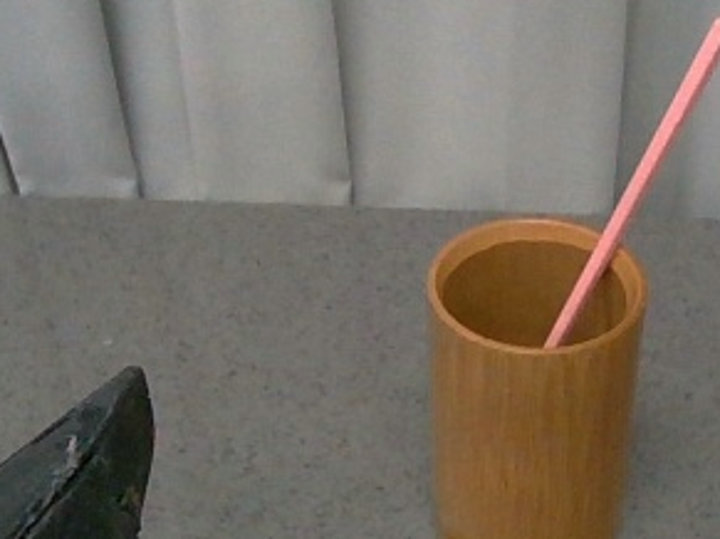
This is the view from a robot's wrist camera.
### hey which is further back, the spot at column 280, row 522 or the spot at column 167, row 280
The spot at column 167, row 280 is farther.

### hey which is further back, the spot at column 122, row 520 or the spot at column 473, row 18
The spot at column 473, row 18 is farther.

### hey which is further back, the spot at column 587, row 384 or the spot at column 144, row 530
The spot at column 144, row 530 is farther.

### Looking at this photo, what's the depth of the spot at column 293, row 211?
Its depth is about 63.9 centimeters.

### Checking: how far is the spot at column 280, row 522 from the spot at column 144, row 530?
5.8 centimeters or so.

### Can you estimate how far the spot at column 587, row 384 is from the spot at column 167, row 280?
31.6 centimeters or so.

